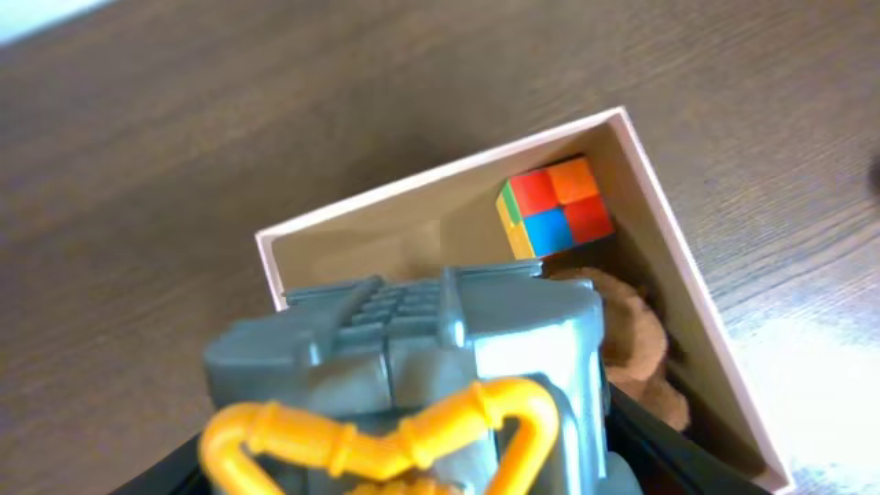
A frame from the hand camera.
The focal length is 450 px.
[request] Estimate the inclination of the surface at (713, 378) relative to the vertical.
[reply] 0 deg
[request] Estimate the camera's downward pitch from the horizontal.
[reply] 80 deg
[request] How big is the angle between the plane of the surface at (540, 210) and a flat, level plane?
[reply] 1 deg
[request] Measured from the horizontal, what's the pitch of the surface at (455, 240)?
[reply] 1 deg
